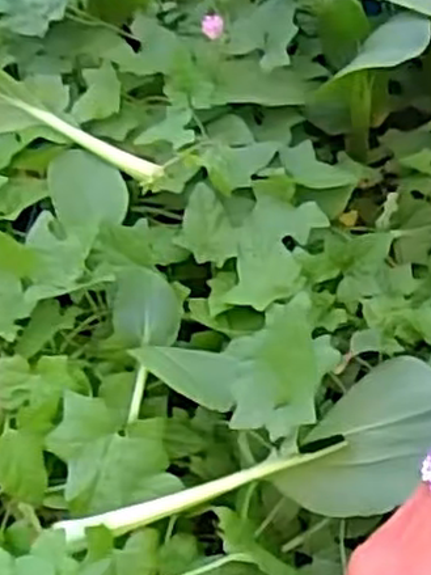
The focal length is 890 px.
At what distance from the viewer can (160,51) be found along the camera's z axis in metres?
0.453

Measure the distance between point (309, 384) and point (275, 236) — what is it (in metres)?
0.087

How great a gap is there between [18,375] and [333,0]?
0.249 meters

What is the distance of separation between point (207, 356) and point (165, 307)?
0.032 m

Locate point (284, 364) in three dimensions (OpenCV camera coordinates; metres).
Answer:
(0.029, 0.032, 0.369)

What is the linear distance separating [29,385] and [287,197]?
0.475ft

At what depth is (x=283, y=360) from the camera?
368mm

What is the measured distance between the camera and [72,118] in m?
0.457

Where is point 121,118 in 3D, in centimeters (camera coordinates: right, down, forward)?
(-4.8, -8.7, 46.1)

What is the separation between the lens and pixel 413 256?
46.8cm

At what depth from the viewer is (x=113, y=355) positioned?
0.411 m

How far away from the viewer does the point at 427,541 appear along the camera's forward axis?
299 millimetres

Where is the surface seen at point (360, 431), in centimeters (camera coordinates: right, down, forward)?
(6.6, 6.5, 39.6)

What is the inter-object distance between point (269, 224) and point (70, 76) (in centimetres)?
14.4

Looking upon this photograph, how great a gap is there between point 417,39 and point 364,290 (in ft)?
0.406

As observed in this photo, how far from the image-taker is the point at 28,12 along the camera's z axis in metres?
0.475

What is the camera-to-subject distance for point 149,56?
1.480ft

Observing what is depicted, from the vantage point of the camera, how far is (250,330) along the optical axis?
406 mm
